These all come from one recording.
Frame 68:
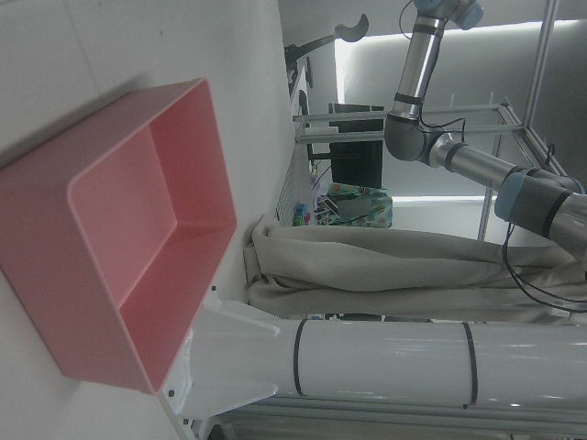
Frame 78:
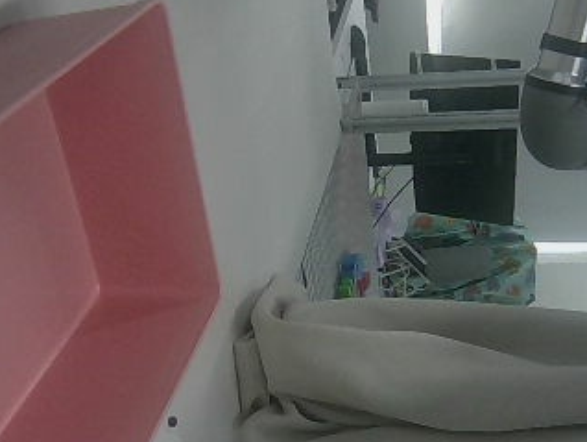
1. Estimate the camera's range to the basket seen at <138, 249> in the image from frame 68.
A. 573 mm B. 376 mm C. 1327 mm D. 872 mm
A.
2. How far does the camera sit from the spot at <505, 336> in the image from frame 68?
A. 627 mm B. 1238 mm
A.
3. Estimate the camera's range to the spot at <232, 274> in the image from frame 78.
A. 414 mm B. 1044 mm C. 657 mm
B.
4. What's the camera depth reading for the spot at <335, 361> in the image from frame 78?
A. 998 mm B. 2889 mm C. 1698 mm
A.
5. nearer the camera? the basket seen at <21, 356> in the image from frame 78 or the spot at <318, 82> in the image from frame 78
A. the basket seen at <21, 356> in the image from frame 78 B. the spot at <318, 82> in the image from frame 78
A.
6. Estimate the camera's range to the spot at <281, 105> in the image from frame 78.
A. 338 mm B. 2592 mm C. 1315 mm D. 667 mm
C.
